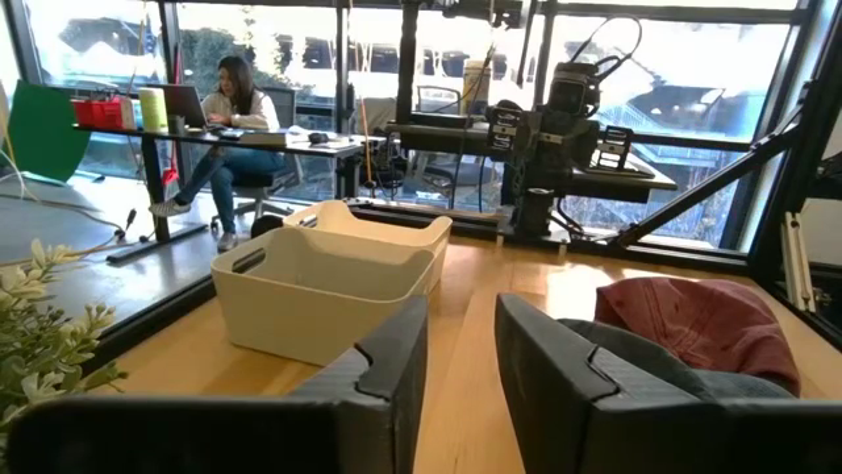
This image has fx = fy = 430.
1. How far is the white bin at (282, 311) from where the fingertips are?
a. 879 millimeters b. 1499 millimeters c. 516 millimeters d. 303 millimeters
d.
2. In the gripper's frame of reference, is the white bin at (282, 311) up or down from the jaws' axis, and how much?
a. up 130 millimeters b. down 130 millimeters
b.
